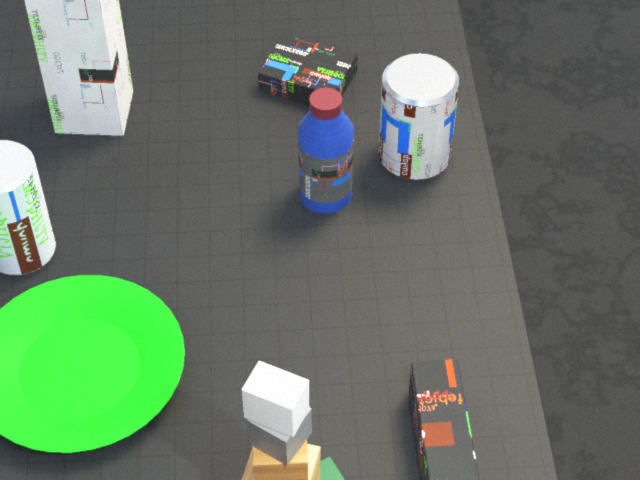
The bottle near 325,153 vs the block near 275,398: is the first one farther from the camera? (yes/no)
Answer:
Yes
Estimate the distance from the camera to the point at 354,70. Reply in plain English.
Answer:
It's 1.362 m away.
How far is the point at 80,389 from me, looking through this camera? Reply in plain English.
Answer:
The depth is 1.104 m.
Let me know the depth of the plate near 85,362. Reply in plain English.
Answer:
1.123 m or so.
